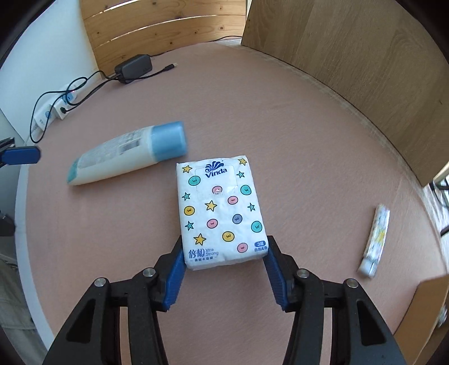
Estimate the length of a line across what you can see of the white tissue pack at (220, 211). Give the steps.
Real size ≈ 5.0 cm
Edge pixels: (180, 217), (259, 206)
Apparent size = sqrt((259 - 180)^2 + (217 - 206)^2) = 80 px
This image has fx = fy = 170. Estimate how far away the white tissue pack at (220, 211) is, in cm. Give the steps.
Depth = focal length * real size / apparent size = 170 * 5.0 / 80 = 10.6 cm
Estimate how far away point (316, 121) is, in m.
0.195
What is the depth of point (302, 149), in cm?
17.0
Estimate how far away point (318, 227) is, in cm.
13.3
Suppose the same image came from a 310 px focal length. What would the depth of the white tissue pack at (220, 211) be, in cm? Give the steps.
Depth = focal length * real size / apparent size = 310 * 5.0 / 80 = 19.4 cm
